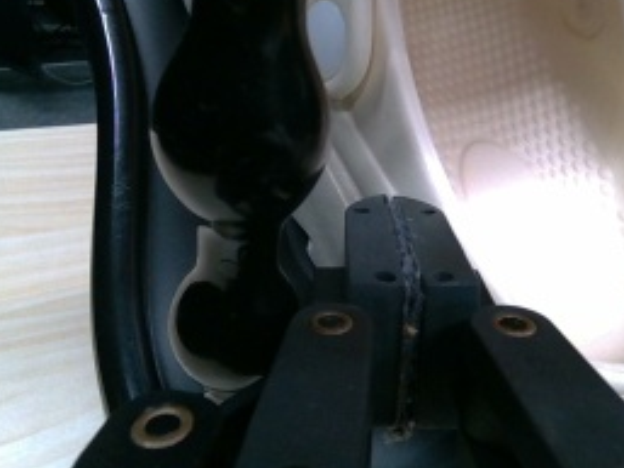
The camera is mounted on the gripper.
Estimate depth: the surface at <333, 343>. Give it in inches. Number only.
2.7
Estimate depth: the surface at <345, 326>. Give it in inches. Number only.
2.9
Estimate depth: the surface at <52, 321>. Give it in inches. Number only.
10.9
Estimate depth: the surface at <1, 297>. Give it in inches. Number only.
11.2
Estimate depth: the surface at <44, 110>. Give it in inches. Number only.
59.8
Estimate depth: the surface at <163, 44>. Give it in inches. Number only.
6.3
